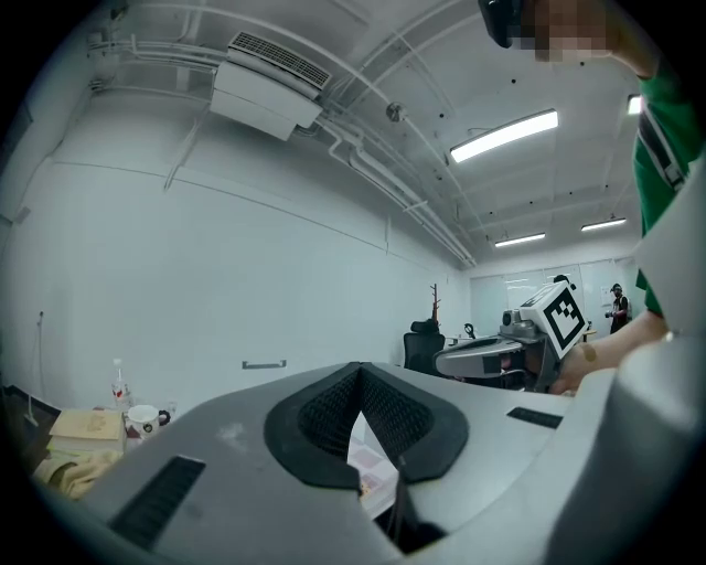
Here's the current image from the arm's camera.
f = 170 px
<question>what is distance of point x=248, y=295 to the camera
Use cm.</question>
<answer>120.6 centimeters.</answer>
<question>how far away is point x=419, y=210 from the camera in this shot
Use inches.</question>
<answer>Roughly 94.7 inches.</answer>
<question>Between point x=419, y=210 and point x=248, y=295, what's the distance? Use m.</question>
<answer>Around 2.529 meters, point to point.</answer>
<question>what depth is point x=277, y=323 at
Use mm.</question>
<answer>Roughly 1331 millimeters.</answer>
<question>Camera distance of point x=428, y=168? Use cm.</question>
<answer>Close to 253.7 centimeters.</answer>
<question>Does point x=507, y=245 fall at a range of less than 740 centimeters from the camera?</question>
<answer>Yes</answer>
